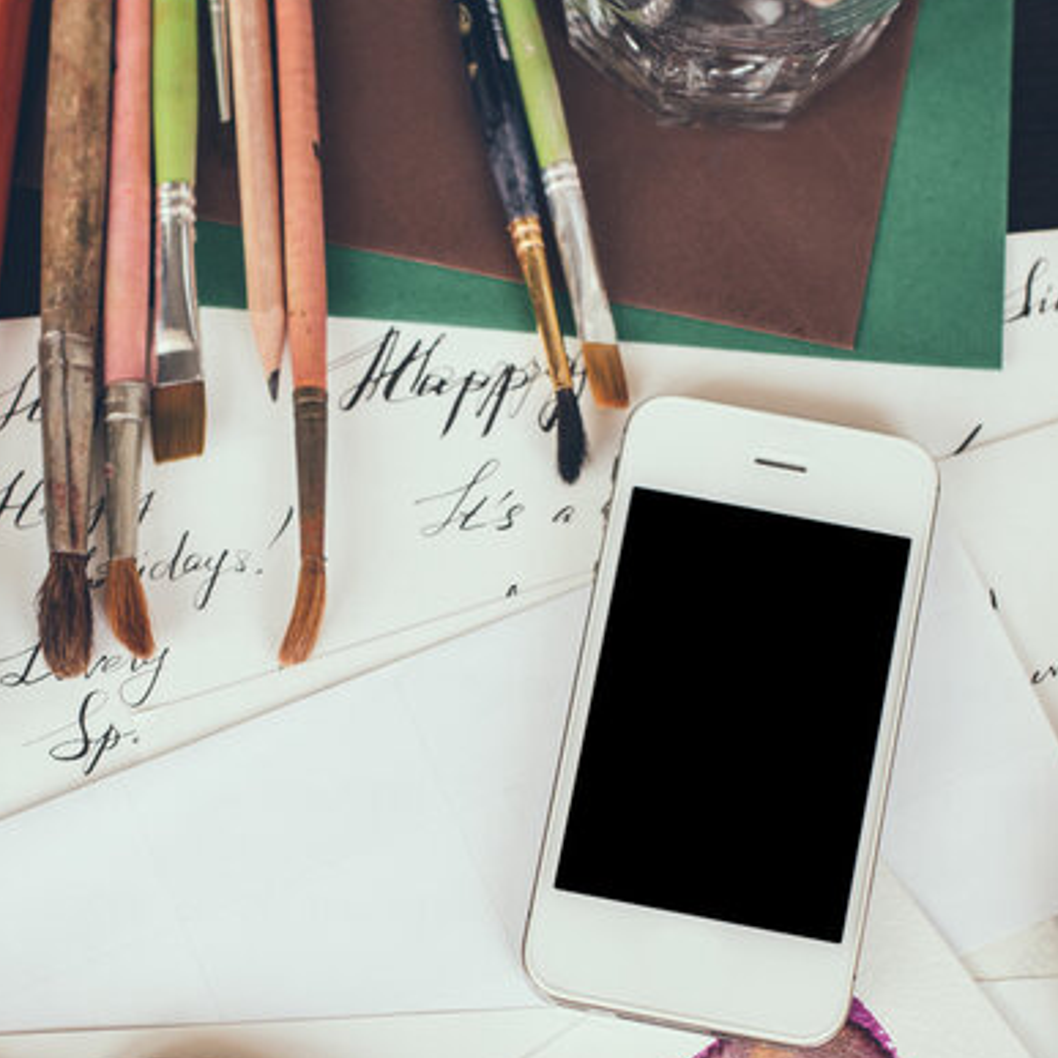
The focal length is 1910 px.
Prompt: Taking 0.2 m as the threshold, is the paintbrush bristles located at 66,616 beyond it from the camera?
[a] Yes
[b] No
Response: a

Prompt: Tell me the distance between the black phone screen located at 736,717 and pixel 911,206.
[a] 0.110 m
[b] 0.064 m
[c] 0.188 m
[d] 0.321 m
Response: a

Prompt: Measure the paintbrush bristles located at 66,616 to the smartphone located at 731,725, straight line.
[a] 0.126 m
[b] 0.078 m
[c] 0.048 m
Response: a

